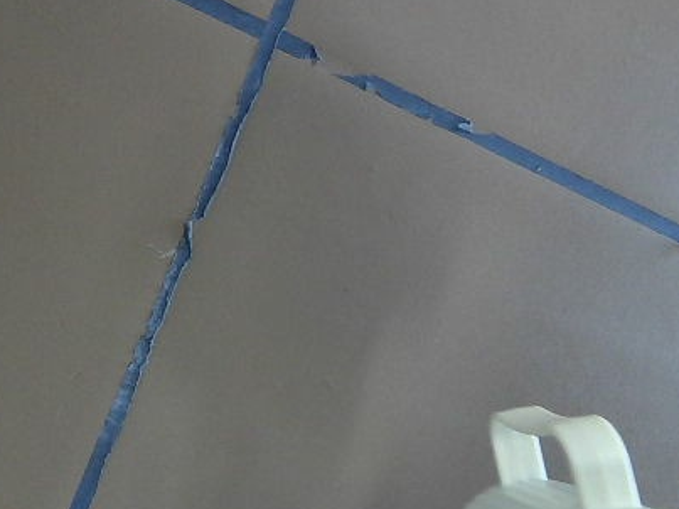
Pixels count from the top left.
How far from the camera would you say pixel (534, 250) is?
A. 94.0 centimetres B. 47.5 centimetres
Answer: B
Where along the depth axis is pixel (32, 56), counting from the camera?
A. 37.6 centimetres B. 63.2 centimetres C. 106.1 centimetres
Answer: A
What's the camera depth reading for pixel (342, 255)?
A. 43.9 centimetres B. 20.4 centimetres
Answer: A
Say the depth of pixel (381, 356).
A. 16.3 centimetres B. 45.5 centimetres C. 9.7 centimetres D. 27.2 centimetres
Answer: B
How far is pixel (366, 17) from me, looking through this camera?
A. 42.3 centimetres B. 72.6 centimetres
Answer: A
